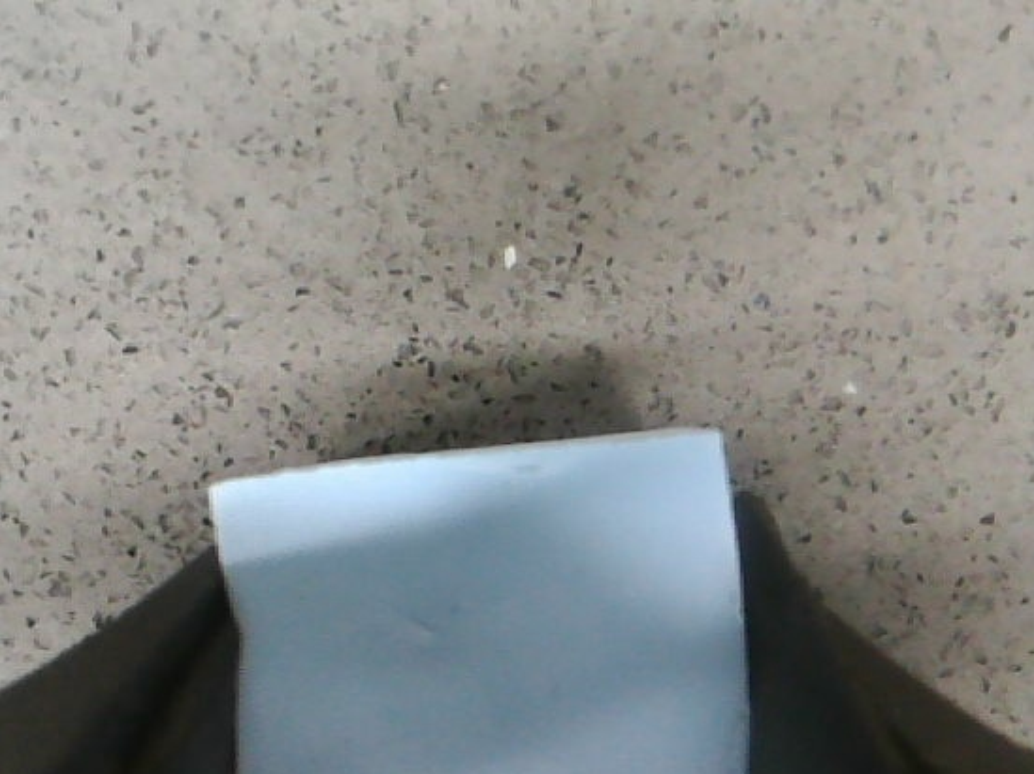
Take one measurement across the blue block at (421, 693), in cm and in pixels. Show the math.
Actual span ≈ 5.6 cm
Opposite edges: (240, 711), (747, 663)
Span in pixels = √((747 - 240)² + (711 - 663)²) = 509 px
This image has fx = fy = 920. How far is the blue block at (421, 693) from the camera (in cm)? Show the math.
Depth = focal length · actual span / span in pixels = 920 · 5.6 / 509 = 10.1 cm
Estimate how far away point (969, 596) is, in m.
0.16
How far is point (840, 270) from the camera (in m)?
0.16
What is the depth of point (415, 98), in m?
0.16
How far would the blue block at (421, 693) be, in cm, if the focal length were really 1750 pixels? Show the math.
Depth = focal length · actual span / span in pixels = 1750 · 5.6 / 509 = 19.3 cm
